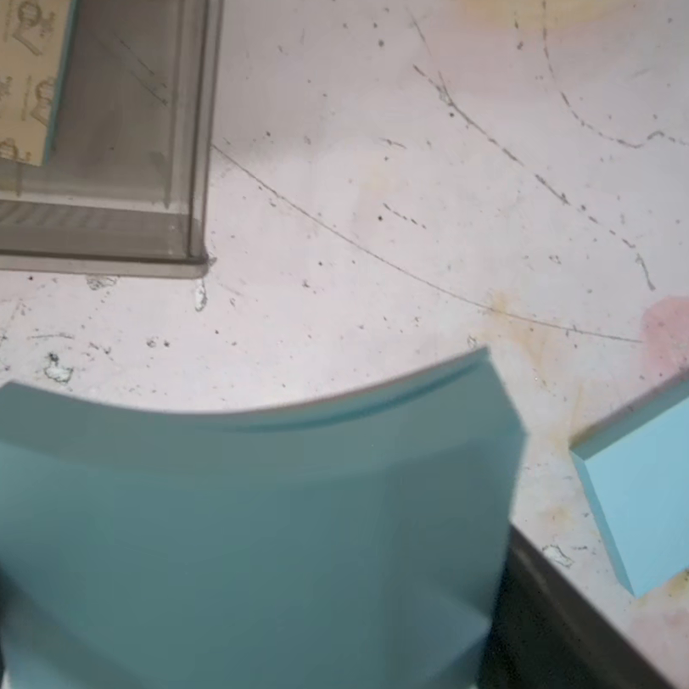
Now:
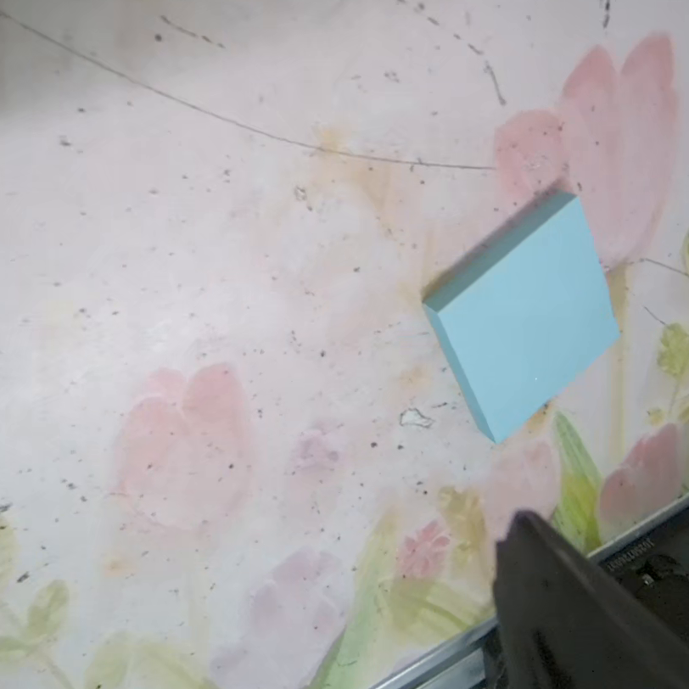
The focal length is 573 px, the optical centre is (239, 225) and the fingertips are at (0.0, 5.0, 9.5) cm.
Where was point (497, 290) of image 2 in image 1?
[642, 450]
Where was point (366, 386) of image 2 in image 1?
[514, 515]
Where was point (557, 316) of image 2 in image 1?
out of view
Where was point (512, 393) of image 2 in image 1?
[654, 551]
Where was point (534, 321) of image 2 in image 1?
[676, 485]
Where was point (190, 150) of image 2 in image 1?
[392, 299]
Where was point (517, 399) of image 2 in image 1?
[658, 558]
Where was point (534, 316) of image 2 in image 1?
[677, 480]
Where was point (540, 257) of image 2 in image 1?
[684, 426]
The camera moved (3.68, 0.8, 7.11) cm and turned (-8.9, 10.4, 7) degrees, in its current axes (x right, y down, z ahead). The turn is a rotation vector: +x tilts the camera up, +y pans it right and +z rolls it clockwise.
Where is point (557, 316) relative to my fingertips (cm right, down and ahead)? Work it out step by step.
Match in image 1: out of view, so can't triangulate
Depth ≈ 24.9 cm
Right of the camera ≈ 13.9 cm
Down from the camera ≈ 3.7 cm
Offset = (right, down, depth) - fingertips = (13.9, 3.7, 24.9) - (0.0, 5.0, 9.5) = (13.9, -1.3, 15.4) cm
Between the fingers? no
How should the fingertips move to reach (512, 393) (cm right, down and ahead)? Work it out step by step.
Match in image 1: (654, 551)
Lens distortion: small, but non-square pixels can throw off triangulation
Depth ≈ 25.0 cm
Right of the camera ≈ 12.0 cm
Down from the camera ≈ 6.9 cm
Offset = (right, down, depth) - fingertips = (12.0, 6.9, 25.0) - (0.0, 5.0, 9.5) = (12.0, 1.9, 15.5) cm
Between the fingers? no
